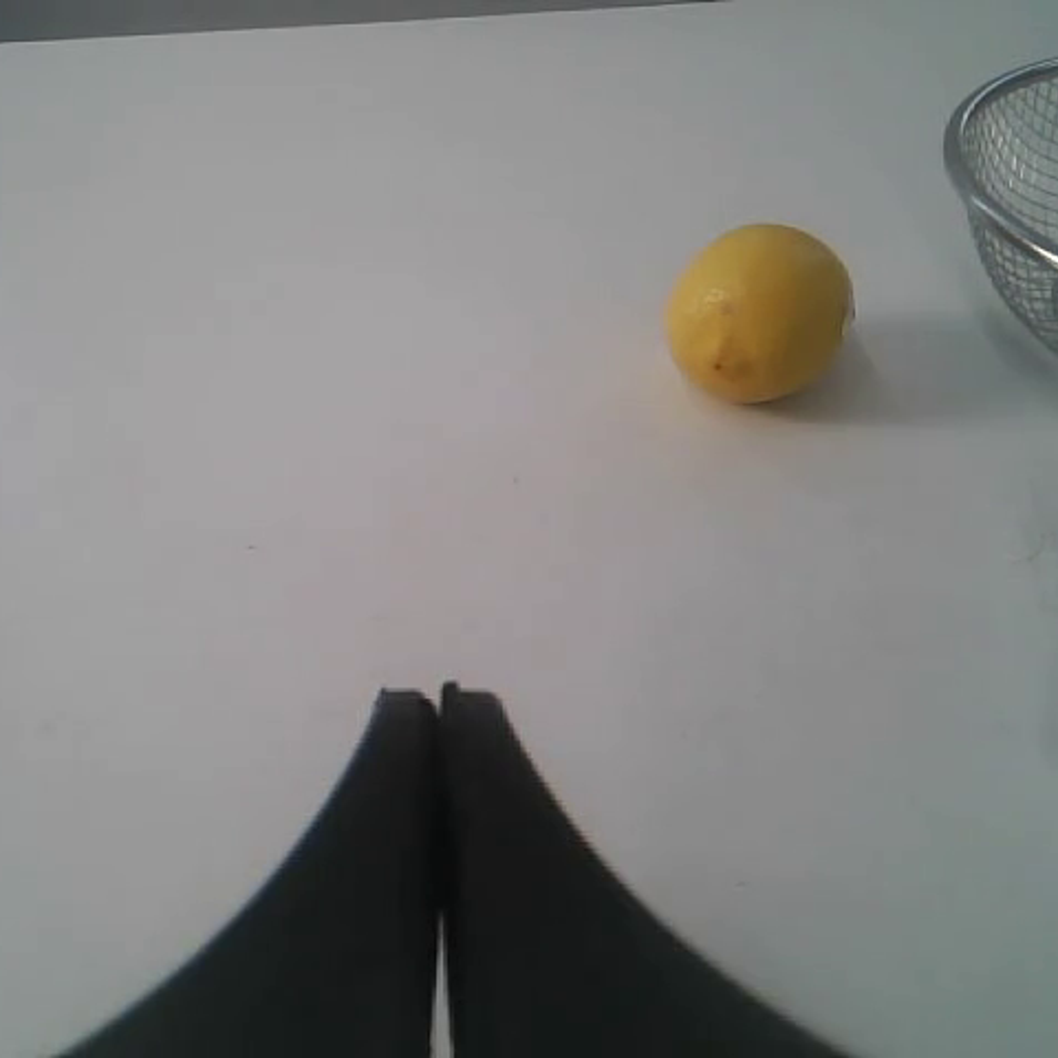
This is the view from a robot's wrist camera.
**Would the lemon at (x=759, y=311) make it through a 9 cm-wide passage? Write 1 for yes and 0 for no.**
1

